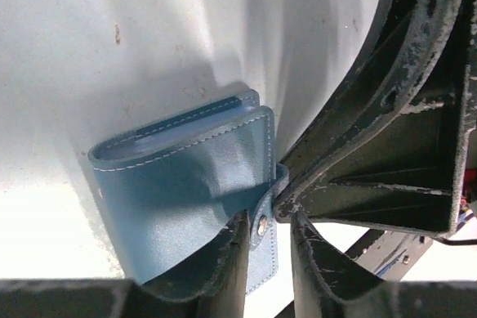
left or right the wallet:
left
